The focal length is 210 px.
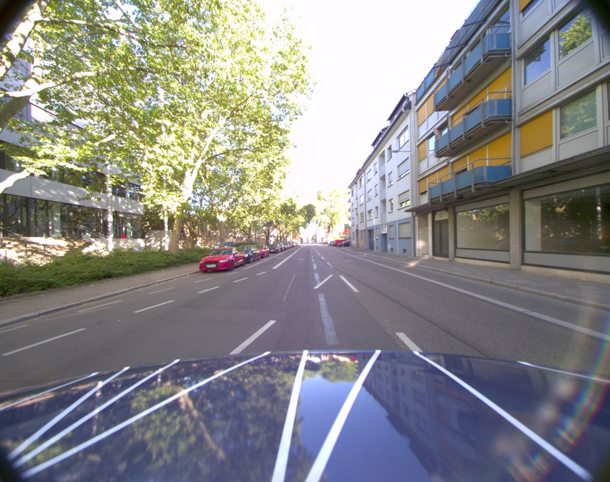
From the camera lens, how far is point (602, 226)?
12665 mm

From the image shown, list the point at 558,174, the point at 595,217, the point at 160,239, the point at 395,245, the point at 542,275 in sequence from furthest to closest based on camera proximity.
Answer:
the point at 160,239
the point at 395,245
the point at 595,217
the point at 542,275
the point at 558,174

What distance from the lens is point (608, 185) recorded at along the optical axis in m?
6.26

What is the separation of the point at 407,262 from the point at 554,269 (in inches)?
295

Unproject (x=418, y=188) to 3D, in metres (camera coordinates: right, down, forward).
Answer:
(8.81, -4.29, 16.89)

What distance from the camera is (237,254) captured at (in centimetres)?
1352

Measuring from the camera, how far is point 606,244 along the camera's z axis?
14.6 m

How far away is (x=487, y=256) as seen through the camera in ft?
34.5

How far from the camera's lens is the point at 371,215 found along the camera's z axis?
30.4 m

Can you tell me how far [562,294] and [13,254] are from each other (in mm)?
23446

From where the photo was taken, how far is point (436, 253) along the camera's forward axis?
1487 centimetres

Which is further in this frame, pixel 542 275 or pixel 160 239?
pixel 160 239

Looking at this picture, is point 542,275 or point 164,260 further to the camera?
point 164,260

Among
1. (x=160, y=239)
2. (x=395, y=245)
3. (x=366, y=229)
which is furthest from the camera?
(x=160, y=239)

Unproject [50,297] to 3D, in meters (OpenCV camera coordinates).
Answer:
(-8.44, 1.79, 7.06)

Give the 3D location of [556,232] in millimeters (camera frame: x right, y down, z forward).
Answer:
(14798, -663, 12683)

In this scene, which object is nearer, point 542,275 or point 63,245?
point 542,275

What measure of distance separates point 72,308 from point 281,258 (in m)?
16.4

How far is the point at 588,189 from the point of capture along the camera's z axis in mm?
6730

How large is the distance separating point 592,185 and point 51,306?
1669cm

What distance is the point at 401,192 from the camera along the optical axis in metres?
19.8

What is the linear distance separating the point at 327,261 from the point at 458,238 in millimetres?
8936

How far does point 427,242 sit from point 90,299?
1937 centimetres
